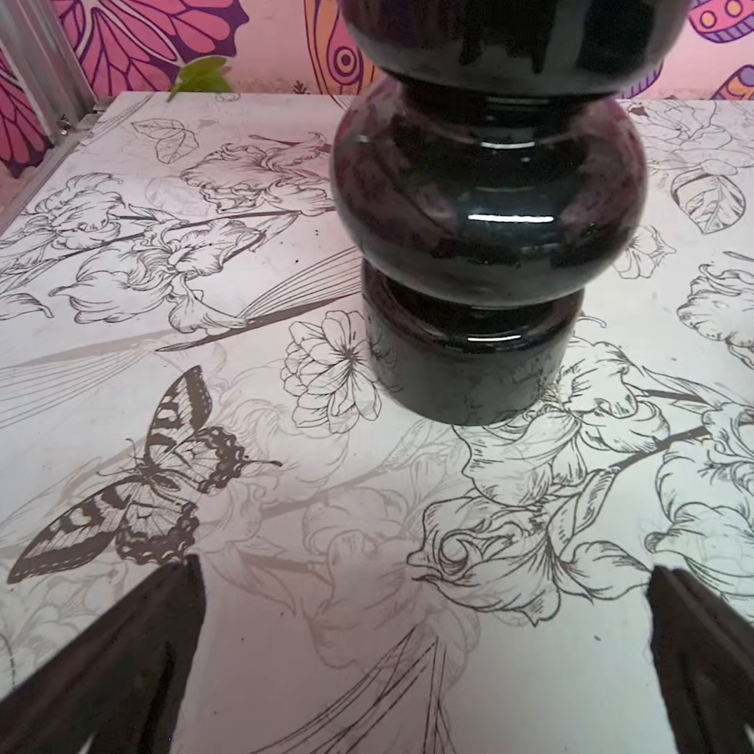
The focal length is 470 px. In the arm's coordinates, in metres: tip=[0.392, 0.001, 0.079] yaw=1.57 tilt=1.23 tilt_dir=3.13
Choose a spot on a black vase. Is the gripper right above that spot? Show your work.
Black vase: at (482, 287)
Spot straight below the gripper: (421, 662)
Offset right in the picture ≈ 0.016 m
Offset up in the picture ≈ 0.066 m
Picture right, in the arm's axes = (cos(yaw), sin(yaw)) = (cos(1.57), sin(1.57)) = (0.001, 1.000)
Picture up, in the arm's axes = (-sin(yaw), cos(yaw)) = (-1.000, 0.001)
Move = offset right · picture right + offset up · picture up = 0.016 · (0.001, 1.000) + 0.066 · (-1.000, 0.001) = (-0.066, 0.016) m
New position = tip + move = (0.392, 0.001) + (-0.066, 0.016) = (0.326, 0.017) m
Length of the move = √((-0.066)² + 0.016²) = 0.068 m
Lined up (within 0.02 m)? 0.068 ≥ 0.02, so no
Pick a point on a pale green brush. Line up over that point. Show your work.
Pale green brush: at (202, 76)
Spot straight below the gripper: (421, 662)
Offset right in the picture ≈ -0.172 m
Offset up in the picture ≈ 0.364 m
Picture right, in the arm's axes = (cos(yaw), sin(yaw)) = (cos(1.57), sin(1.57)) = (0.001, 1.000)
Picture up, in the arm's axes = (-sin(yaw), cos(yaw)) = (-1.000, 0.001)
Move = offset right · picture right + offset up · picture up = -0.172 · (0.001, 1.000) + 0.364 · (-1.000, 0.001) = (-0.364, -0.172) m
New position = tip + move = (0.392, 0.001) + (-0.364, -0.172) = (0.028, -0.171) m
Length of the move = √((-0.364)² + (-0.172)²) = 0.403 m
Lined up before moving (within 0.02 m)? 0.403 ≥ 0.02, so no
